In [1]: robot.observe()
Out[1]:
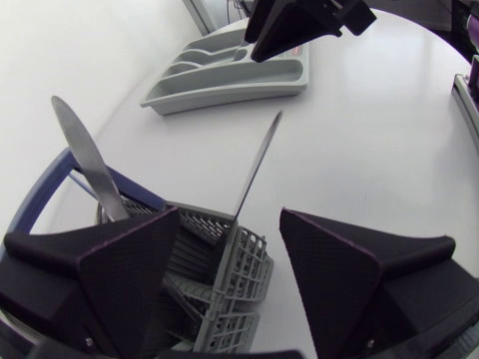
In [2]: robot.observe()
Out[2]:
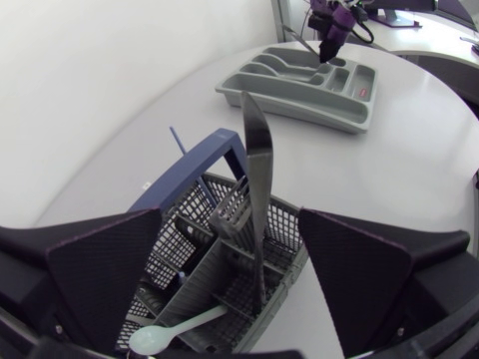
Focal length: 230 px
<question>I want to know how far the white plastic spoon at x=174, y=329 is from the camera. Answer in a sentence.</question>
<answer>The white plastic spoon at x=174, y=329 appears at a camera distance of 16.1 centimeters.</answer>
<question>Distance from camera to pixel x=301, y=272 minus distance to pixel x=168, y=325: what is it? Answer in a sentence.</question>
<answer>Depth-wise, pixel x=301, y=272 exceeds pixel x=168, y=325 by 10.8 centimeters.</answer>
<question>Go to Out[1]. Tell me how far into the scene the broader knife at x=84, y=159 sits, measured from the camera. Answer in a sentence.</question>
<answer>The estimated depth of the broader knife at x=84, y=159 from the camera is 9.2 centimeters.</answer>
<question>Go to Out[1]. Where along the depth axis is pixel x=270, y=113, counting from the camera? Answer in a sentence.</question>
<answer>The z-distance from the camera to pixel x=270, y=113 is 35.6 centimeters.</answer>
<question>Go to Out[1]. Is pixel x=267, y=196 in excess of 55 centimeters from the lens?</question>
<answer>no</answer>
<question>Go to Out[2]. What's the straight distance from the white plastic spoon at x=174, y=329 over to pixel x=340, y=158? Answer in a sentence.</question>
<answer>Taking depth into account, the white plastic spoon at x=174, y=329 and pixel x=340, y=158 are 36.3 centimeters apart.</answer>
